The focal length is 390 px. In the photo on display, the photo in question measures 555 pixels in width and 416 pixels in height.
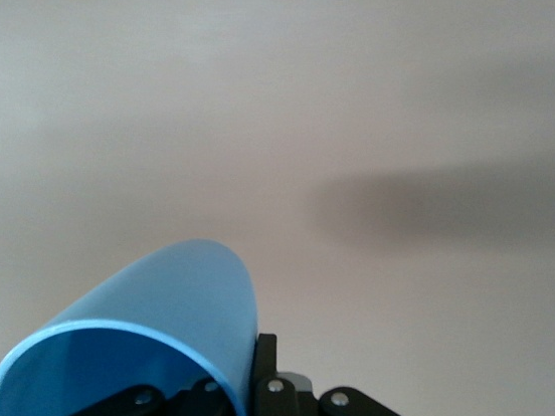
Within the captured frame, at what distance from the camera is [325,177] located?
360mm

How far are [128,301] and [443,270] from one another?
0.32 m

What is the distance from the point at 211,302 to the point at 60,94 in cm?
36.8

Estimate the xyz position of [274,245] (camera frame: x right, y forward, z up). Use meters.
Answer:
(-0.003, 0.404, -0.039)

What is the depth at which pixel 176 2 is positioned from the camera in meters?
0.34

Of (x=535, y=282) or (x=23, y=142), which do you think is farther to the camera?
(x=23, y=142)

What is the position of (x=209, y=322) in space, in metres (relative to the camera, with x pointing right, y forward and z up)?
(-0.021, 0.121, -0.036)

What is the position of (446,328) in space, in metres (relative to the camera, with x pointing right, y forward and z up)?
(0.171, 0.387, -0.121)

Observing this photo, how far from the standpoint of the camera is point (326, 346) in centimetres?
43.8

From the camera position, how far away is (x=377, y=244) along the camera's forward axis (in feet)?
1.22

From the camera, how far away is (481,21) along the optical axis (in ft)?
0.92

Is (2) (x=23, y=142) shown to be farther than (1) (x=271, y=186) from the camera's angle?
Yes

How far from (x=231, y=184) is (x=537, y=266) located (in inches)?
11.44

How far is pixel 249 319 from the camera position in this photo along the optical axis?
155 mm

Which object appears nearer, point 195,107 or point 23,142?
point 195,107

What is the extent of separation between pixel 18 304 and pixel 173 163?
364mm

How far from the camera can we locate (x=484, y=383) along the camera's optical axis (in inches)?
15.77

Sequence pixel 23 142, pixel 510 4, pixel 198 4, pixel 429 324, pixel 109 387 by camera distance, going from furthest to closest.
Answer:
pixel 23 142
pixel 429 324
pixel 198 4
pixel 510 4
pixel 109 387

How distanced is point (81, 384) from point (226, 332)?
0.229ft

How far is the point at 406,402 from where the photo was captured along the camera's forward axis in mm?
438

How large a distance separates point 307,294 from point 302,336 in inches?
2.30

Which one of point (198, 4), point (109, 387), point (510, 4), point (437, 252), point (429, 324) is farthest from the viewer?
point (429, 324)

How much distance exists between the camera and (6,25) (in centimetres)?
38.7
